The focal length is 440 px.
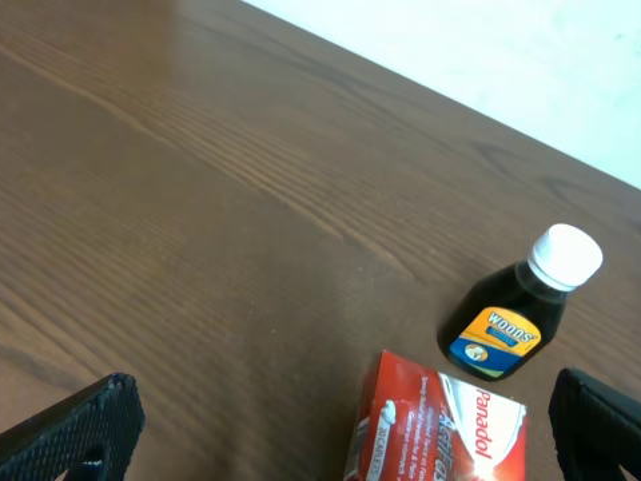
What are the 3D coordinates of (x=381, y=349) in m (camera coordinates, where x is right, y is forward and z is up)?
(0.039, 0.277, -0.070)

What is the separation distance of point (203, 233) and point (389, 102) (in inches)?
12.70

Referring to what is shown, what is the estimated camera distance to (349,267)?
321mm

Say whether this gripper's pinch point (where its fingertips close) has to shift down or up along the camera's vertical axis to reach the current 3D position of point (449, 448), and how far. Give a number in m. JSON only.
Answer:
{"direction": "down", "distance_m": 0.066}

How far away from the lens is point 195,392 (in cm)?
23.2

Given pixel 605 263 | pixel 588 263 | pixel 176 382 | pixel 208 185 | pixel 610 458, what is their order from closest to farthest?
pixel 610 458 < pixel 588 263 < pixel 176 382 < pixel 208 185 < pixel 605 263

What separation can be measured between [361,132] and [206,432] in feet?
1.104

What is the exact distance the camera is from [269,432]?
0.226 metres

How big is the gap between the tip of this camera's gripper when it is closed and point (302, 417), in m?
0.154

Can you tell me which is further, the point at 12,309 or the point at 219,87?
the point at 219,87

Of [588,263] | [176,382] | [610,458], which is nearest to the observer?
[610,458]

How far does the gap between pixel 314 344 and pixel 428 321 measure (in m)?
0.087

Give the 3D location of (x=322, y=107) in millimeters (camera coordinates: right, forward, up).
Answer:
(3, 478, 146)

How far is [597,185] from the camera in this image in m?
0.516

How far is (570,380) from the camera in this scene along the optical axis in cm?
8.6

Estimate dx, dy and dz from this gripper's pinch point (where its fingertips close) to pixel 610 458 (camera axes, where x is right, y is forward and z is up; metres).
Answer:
(0.049, -0.021, -0.005)

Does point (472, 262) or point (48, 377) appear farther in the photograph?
point (472, 262)

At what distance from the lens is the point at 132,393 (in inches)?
3.74

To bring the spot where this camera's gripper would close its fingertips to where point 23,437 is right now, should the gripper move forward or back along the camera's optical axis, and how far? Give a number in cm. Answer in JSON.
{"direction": "back", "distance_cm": 2.9}

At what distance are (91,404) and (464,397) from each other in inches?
7.79

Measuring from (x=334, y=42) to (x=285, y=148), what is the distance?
298 mm

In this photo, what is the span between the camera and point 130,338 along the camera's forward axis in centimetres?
24.4

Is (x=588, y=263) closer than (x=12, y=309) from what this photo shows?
Yes

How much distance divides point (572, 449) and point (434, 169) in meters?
0.385

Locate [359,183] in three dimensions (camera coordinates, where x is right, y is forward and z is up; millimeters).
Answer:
(36, 397, 52)

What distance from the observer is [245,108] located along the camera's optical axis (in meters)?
0.436

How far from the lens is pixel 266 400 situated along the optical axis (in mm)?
237
